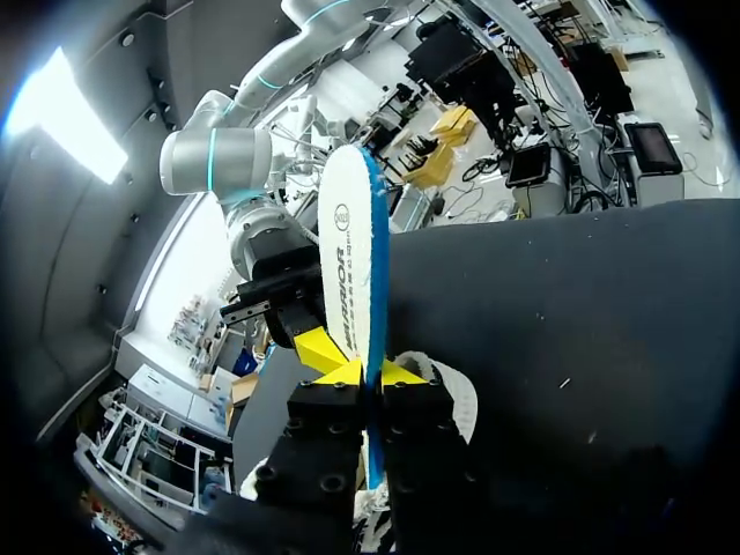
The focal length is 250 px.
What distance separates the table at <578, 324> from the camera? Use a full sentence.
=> The estimated depth of the table at <578, 324> from the camera is 4.7 in.
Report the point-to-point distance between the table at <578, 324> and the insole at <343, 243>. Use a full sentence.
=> Taking depth into account, the table at <578, 324> and the insole at <343, 243> are 6.3 in apart.
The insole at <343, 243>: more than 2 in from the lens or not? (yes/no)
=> yes
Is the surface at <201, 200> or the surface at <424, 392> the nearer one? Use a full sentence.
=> Weighing the surface at <201, 200> against the surface at <424, 392> for camera distance, the nearer is the surface at <424, 392>.
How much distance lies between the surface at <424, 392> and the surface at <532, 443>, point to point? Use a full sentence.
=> The vector from the surface at <424, 392> to the surface at <532, 443> has a length of 4.1 in.
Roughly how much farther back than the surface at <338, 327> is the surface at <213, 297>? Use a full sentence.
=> Along the optical axis, the surface at <213, 297> is offset behind the surface at <338, 327> by 151.4 in.
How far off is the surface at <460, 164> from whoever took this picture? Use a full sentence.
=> Seen from the camera, the surface at <460, 164> lies at a depth of 78.7 in.
